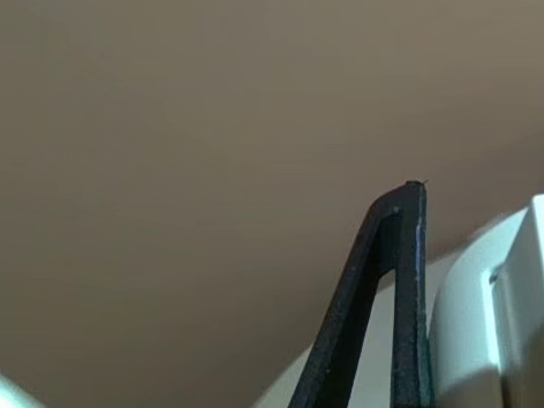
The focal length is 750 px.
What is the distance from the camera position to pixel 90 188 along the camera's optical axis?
0.499 metres

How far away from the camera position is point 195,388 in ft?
2.197

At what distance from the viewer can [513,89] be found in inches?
17.89

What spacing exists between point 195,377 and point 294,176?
0.243 metres

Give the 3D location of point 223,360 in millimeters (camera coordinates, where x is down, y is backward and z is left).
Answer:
(131, -640, 39)

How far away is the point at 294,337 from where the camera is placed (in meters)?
0.623

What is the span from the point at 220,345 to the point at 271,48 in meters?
0.284

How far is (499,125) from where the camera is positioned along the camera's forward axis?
1.552 ft

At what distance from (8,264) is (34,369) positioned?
12.8 cm

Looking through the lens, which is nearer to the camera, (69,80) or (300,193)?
(69,80)

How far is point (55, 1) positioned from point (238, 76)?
98 millimetres

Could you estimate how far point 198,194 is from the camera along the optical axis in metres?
0.505

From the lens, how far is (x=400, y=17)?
16.44 inches

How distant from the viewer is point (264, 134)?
1.552ft

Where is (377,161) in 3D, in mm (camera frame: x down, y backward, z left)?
(-28, -492, -70)

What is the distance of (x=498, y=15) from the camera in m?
0.418

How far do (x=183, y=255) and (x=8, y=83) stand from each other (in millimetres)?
165

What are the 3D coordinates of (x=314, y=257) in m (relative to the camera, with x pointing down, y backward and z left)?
(0.040, -0.555, -0.032)

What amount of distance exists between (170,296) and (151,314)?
0.080 feet
